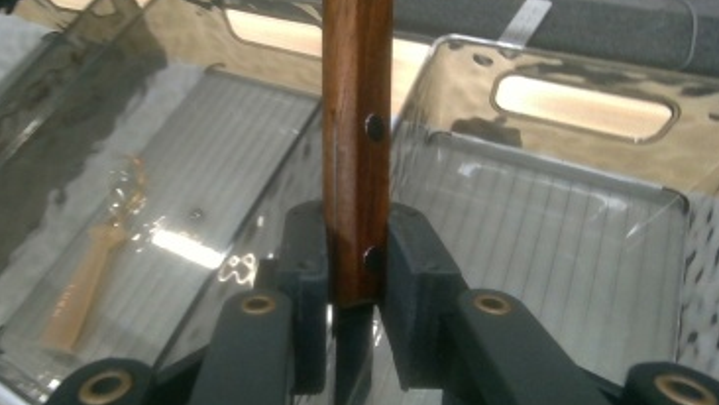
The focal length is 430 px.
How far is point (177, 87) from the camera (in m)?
0.33
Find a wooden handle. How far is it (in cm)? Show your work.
Pixel: (107, 234)
Edges: (54, 346), (111, 225)
Size in the image = sqrt((111 - 54)^2 + (346 - 225)^2) = 134 px
Physical size: about 7.7 cm
Distance from the camera = focal length * physical size / size in the image = 430 * 7.7 / 134 = 24.7 cm
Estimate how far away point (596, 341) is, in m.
0.21
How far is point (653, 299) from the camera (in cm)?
21.4
